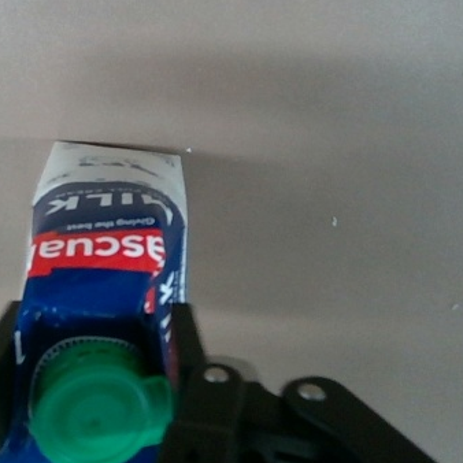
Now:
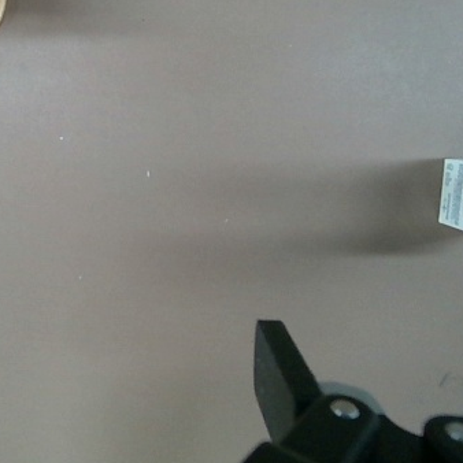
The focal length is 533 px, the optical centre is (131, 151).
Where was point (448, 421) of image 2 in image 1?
on the gripper
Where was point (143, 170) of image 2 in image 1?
[322, 212]
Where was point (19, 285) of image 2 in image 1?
hidden
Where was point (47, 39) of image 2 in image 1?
out of view
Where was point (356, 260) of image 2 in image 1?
out of view
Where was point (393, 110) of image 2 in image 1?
out of view
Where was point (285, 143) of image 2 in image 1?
out of view
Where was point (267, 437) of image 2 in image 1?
on the gripper
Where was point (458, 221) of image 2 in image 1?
out of view
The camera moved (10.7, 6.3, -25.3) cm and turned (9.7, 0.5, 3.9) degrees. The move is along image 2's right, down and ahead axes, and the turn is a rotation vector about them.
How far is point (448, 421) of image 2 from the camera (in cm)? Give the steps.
Match in image 1: it moves with the camera, so can't triangulate
Estimated depth: about 10.0 cm
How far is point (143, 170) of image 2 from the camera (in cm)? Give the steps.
Match in image 1: (322, 212)
Lens distortion: small
Corrected for the turn = (322, 212) rotated by (-9.7, -0.5, -3.9) degrees = (330, 292)
Parallax in x = 330 - 143 = 187 px
Pixels from centre = 330 - 131 = 199 px
Depth = (focal length * move right - pixels from centre * move ahead) / parallax = (533 * 10.7 - 199 * (-25.3)) / 187 = (5703.1 - (-5034.7)) / 187 = 10737.8 / 187 = 57.4 cm
